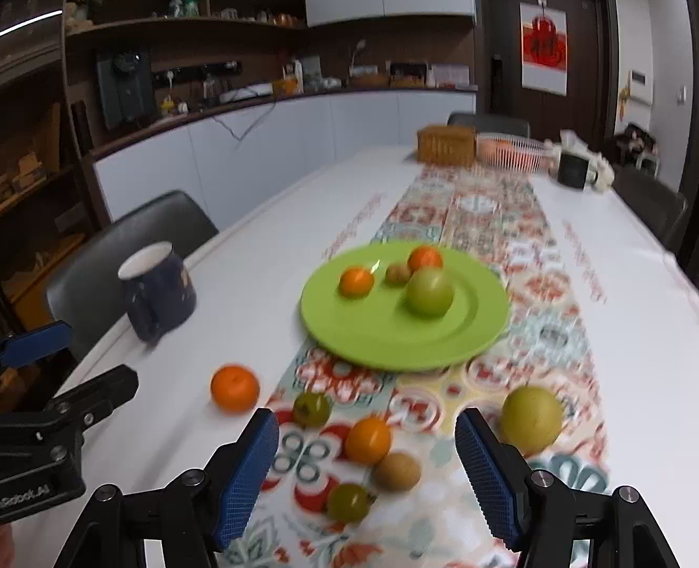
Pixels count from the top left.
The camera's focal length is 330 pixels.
Is distance camera to the wicker box at (447, 144) smaller than 100 centimetres?
yes
Tell me whether the small green-brown tomato-like fruit at (349, 501) is closer to the camera than the small orange mandarin at (368, 439).
yes
Where along the depth axis is the pale yellow-green round pear-like fruit at (531, 418), counting from the camera (centimetres)? Just the number.
17.4
Need to know how much deeper the green apple at (430, 291) is than the brown oval kiwi at (397, 471). (in centimetres) Just the number.
12.8
Along the viewing direction, how far away is the point at (462, 122) (centimetres)? Just the number.
121.4
Let me know the depth of the larger orange mandarin at (234, 386). (in centimetres) Just the number.
23.6
I'd like to know the distance between the small green-brown tomato-like fruit at (349, 501) and the round lime-green plate at (357, 331). (in centimetres) Just the number.
17.0
What distance separates the point at (438, 437) from the dark blue ceramic mug at (158, 291) (centimetres)? Just the number.
32.1
